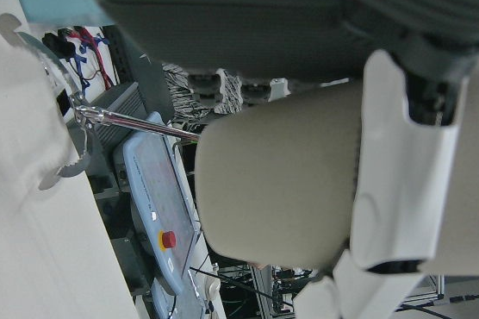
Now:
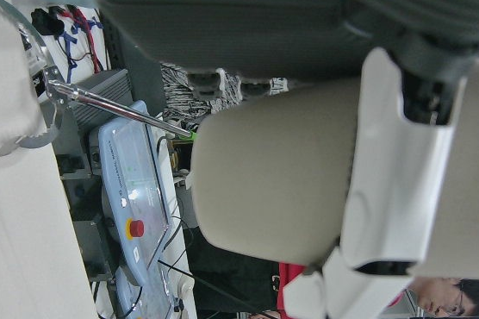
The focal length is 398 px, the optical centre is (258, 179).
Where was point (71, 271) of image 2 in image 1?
[115, 290]
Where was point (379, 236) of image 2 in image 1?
moved
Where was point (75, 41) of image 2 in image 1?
[85, 61]
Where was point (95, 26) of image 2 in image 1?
[101, 42]
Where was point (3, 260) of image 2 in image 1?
[57, 290]
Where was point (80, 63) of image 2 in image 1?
[92, 81]
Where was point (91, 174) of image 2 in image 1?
[120, 192]
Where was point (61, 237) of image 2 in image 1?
[103, 259]
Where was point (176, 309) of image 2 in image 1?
[207, 312]
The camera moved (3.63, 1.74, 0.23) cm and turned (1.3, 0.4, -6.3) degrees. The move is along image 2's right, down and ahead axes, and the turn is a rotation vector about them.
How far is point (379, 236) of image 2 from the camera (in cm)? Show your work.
Match in image 1: it moved, so can't triangulate
Depth ≈ 8.5 cm
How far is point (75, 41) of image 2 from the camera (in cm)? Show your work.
Match in image 1: (85, 61)
Lens distortion: small
With the camera's turn undone = (85, 61) rotated by (-1.3, -0.4, 6.3) degrees = (96, 52)
Parallax in x = 96 - 75 = 21 px
Pixels from centre = 96 - 258 = -162 px
Depth = (focal length · move right - pixels from centre · move ahead) / parallax = (398 · 3.63 - (-162) · 0.23) / 21 = (1444.74 - (-37.26)) / 21 = 1482 / 21 = 70.6 cm
